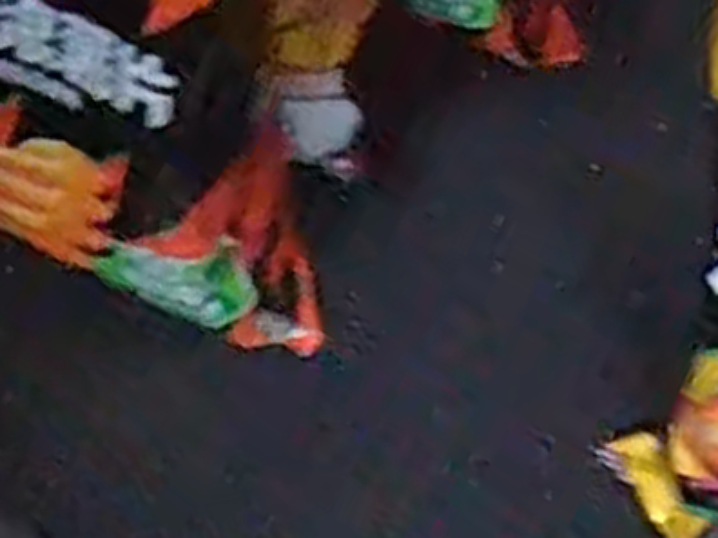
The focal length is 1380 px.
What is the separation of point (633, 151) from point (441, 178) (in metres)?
0.08

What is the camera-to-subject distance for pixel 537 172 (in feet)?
1.81

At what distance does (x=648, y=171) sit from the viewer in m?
0.56

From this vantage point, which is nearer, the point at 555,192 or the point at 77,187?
the point at 77,187

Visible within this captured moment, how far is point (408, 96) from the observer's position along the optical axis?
51.7 centimetres

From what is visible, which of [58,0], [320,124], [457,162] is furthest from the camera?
[457,162]

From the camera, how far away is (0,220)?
438mm

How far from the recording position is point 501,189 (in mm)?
549

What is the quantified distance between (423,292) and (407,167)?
0.05m

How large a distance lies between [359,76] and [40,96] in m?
0.14

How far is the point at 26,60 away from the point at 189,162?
0.06 meters

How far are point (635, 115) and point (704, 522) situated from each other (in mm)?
203

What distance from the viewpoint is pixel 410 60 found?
1.678 feet

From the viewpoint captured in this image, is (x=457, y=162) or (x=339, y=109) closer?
(x=339, y=109)

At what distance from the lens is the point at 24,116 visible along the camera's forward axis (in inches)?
16.06

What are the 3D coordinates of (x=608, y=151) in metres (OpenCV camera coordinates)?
(0.096, -0.047, 0.551)

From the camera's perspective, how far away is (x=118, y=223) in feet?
1.35

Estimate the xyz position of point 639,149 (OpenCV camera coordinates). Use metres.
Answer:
(0.108, -0.047, 0.553)

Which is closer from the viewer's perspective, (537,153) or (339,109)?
(339,109)

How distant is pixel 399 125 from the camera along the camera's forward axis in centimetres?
52.1

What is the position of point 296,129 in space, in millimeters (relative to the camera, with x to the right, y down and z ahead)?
(-20, -46, 451)

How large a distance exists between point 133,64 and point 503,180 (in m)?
0.22

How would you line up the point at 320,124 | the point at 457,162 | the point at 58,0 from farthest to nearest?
the point at 457,162, the point at 320,124, the point at 58,0
